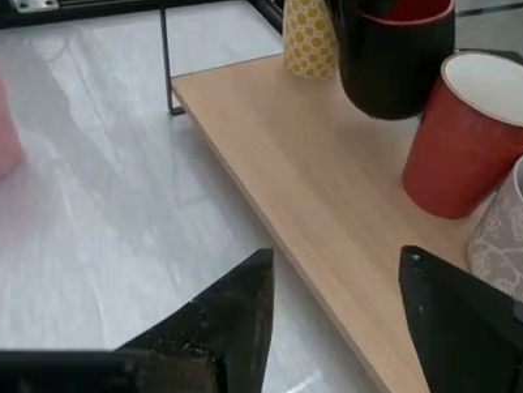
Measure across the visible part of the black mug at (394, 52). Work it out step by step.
Actual size ~ 9.5 cm
Opposite edges: (339, 58), (453, 46)
Size in the image = sqrt((453 - 339)**2 + (58 - 46)**2) = 115 px
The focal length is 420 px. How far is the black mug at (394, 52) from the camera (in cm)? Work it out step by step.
Distance = focal length * actual size / size in the image = 420 * 9.5 / 115 = 34.7 cm
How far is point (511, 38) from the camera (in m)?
2.625
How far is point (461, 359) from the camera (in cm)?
7.4
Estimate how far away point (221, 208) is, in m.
0.404
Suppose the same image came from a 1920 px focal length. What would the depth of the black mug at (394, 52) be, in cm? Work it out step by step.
Distance = focal length * actual size / size in the image = 1920 * 9.5 / 115 = 158.6 cm
